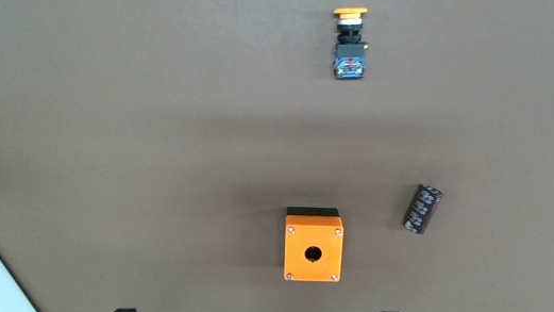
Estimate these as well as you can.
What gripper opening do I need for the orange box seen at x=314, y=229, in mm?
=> 72
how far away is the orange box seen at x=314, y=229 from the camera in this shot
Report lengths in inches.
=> 20.1
